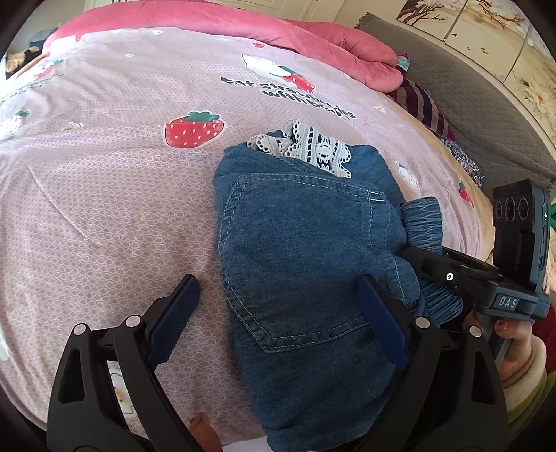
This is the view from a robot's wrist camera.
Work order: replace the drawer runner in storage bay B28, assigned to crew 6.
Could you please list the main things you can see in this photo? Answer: Denim garment, strawberry-print bedsheet, pink fabric, black gripper, part of a hand
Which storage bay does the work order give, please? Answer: The work order gives storage bay B28.
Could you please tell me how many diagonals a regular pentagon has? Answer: A regular pentagon has five diagonals.
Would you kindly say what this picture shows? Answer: A black gripper is positioned over a folded piece of blue denim clothing lying on a bed.
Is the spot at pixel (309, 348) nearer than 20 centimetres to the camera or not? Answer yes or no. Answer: Yes
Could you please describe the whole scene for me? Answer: A folded blue denim garment lies on a pale sheet printed with strawberries, with a black gripper reaching in from the bottom of the view. Rolled pink fabric runs along the far side of the bed, near a grey padded surface and some patterned tiles. Part of a person's hand is visible at the right edge.
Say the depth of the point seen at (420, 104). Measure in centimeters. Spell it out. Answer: Seventy-nine centimetres
